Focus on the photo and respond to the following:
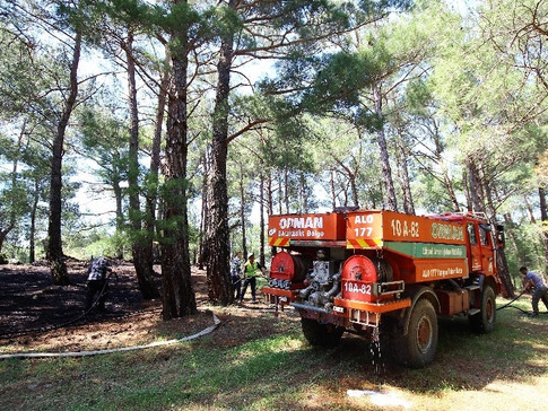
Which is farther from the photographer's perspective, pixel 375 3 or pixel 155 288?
pixel 155 288

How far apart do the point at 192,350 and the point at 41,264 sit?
595 inches

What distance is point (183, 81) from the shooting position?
8.17 m

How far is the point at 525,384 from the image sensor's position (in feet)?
12.9

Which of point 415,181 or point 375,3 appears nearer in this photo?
point 375,3

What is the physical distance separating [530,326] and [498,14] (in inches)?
249

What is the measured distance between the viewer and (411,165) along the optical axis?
1959cm

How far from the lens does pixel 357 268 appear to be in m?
4.15

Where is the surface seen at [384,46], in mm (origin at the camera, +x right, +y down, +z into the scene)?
(2707, -3863, 8284)

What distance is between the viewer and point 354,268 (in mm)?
4185

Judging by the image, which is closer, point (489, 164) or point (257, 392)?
point (257, 392)

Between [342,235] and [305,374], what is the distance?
1.86 m

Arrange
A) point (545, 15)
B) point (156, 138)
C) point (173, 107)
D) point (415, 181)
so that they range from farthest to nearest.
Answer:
point (415, 181) > point (156, 138) > point (173, 107) > point (545, 15)

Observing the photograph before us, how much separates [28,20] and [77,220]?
6733 mm

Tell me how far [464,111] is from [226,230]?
299 inches

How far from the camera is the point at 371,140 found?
17521 millimetres

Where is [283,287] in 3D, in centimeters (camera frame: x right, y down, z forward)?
(15, 122, 522)

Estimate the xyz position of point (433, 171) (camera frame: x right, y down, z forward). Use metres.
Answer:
(8.00, -1.73, 16.81)

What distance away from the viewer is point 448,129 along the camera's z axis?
14.3 m

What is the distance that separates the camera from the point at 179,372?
492 cm

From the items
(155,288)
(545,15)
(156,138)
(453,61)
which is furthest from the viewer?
(156,138)

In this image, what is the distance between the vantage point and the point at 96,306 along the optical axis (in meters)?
9.34

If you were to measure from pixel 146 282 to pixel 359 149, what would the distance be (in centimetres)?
1401
